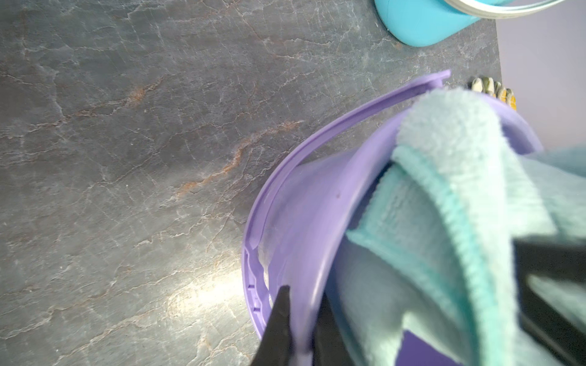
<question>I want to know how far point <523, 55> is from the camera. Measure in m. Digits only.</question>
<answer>0.44</answer>
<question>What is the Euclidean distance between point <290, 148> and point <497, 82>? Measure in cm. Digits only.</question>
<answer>49</answer>
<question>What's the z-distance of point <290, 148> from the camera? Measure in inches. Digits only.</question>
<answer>11</answer>
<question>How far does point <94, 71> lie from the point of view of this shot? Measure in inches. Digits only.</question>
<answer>8</answer>
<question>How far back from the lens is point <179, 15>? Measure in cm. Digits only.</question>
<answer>23</answer>
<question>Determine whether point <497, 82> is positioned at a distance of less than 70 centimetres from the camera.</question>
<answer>Yes</answer>
